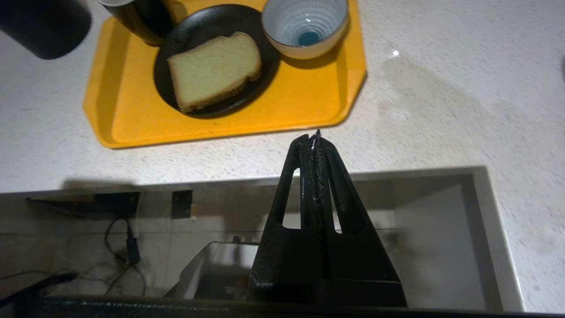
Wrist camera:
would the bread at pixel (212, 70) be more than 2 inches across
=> yep
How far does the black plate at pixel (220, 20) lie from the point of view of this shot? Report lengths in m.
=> 0.45 meters or so.
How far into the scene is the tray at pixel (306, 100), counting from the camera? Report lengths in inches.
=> Roughly 16 inches.
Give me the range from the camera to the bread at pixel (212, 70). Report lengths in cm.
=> Around 42 centimeters.
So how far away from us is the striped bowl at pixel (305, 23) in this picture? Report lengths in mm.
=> Its depth is about 425 millimeters.
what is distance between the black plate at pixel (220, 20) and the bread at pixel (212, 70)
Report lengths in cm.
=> Approximately 10 centimeters.
